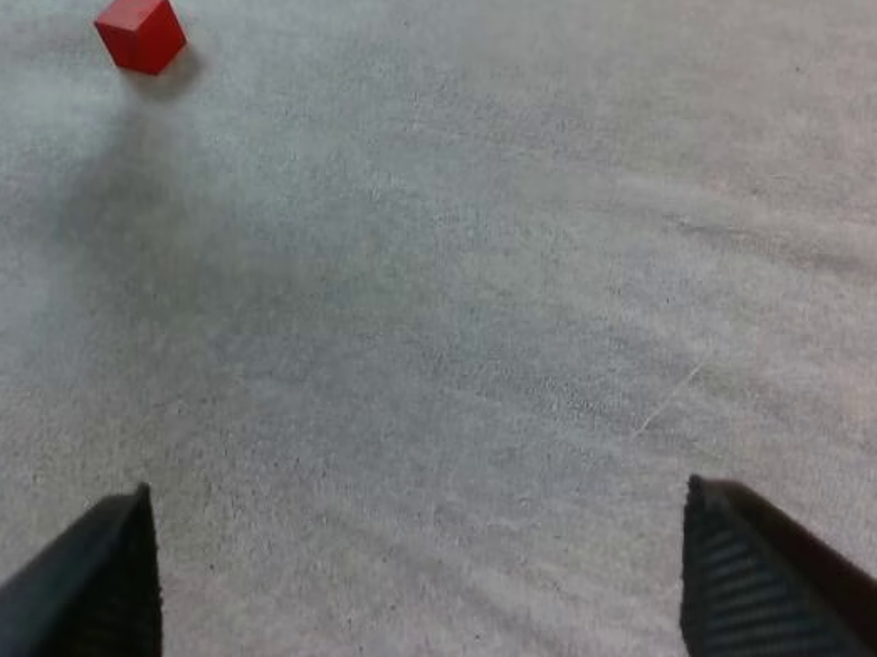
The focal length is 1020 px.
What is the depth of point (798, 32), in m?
0.598
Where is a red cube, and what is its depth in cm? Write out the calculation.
Location: (141, 34)
Edge pixels: (113, 59), (169, 3)
Apparent size = sqrt((169 - 113)^2 + (59 - 3)^2) = 79 px
Physical size ≈ 5.6 cm
Distance = focal length * physical size / apparent size = 1020 * 5.6 / 79 = 72.3 cm
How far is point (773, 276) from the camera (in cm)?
50.2
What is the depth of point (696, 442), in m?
0.458
